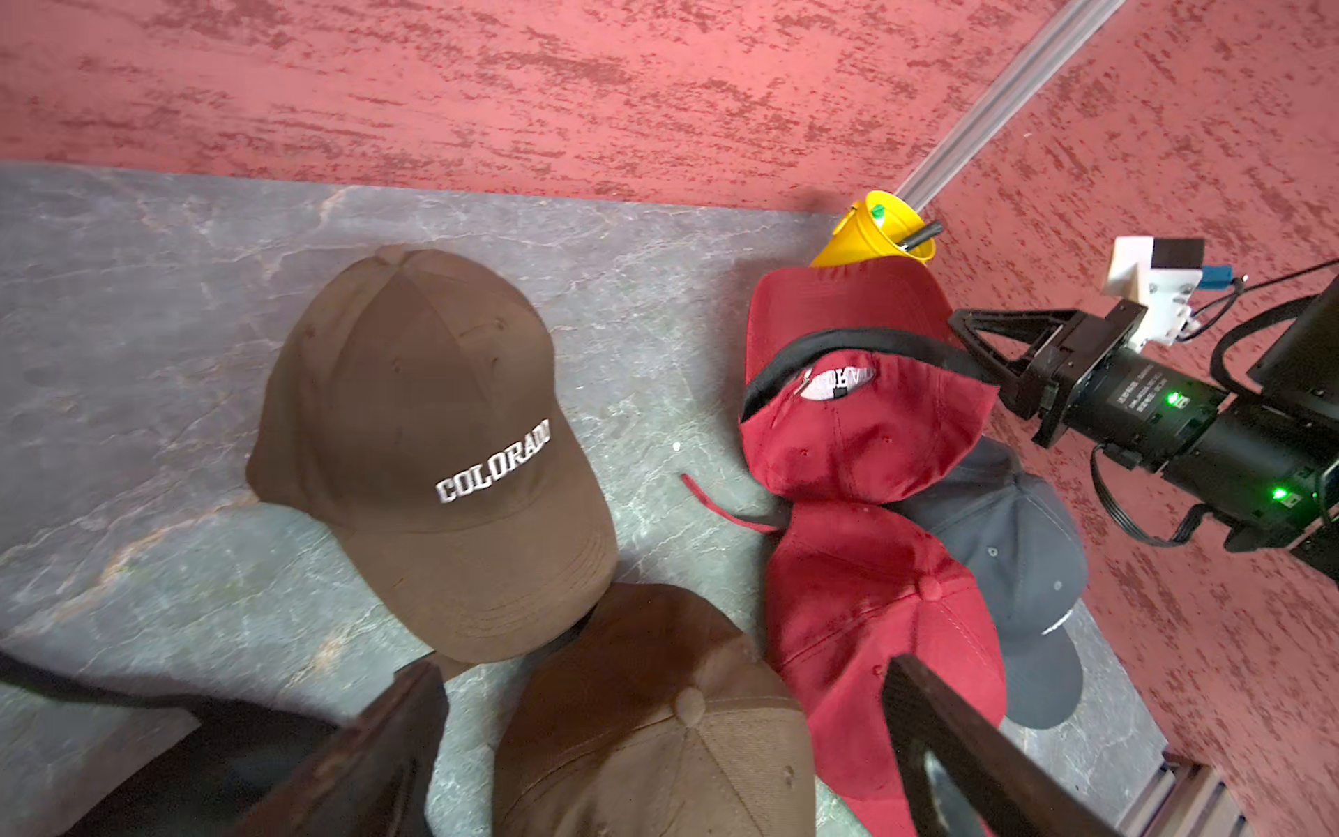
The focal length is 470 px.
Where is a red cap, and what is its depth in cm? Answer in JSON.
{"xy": [876, 443], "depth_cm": 42.6}
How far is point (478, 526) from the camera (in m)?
0.290
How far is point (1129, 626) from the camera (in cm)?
55.9
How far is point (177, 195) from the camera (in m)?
0.343
